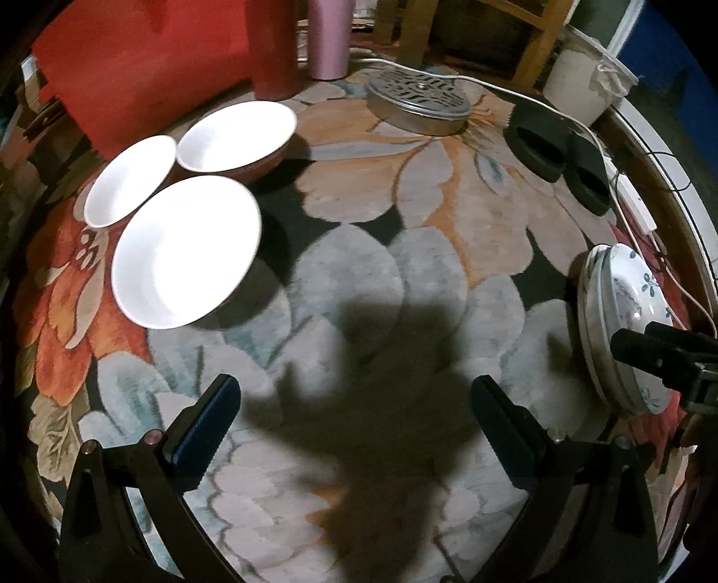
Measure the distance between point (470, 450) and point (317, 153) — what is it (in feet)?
0.965

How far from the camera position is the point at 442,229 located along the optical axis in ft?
0.750

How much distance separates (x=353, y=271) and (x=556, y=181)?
328 mm

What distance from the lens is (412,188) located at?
0.242 metres

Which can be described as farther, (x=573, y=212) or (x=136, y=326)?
(x=573, y=212)

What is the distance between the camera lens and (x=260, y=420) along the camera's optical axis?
0.529 ft

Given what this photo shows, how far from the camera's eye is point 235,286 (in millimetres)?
138

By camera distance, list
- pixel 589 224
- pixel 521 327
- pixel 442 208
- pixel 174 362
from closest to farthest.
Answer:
pixel 174 362 → pixel 521 327 → pixel 442 208 → pixel 589 224

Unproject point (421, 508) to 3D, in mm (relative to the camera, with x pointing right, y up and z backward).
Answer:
(44, -145, -149)

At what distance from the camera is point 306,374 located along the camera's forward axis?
0.577ft

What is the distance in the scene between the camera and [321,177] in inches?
9.26

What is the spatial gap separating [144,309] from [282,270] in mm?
105

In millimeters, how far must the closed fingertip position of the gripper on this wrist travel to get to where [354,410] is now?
55

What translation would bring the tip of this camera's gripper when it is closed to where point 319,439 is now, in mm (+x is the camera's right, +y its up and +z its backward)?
(-25, -56, -31)

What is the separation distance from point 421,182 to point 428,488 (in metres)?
0.261

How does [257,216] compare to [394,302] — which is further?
[394,302]

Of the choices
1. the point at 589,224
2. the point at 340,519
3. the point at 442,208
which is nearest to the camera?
the point at 340,519

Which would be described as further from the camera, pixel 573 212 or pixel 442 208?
pixel 573 212

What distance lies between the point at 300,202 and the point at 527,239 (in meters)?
0.223

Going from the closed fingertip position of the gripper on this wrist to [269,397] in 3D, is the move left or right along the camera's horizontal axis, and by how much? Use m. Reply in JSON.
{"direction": "left", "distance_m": 0.058}

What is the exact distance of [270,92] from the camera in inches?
10.56

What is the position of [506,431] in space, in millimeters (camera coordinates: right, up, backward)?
(49, -44, -75)

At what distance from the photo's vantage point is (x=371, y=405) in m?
0.173

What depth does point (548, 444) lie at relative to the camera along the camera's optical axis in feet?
0.194

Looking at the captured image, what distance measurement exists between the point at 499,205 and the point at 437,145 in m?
0.099

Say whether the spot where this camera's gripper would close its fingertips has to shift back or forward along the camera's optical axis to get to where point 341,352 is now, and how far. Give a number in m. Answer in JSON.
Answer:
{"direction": "forward", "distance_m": 0.053}

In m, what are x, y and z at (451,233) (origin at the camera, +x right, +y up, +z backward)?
(0.082, 0.058, -0.228)
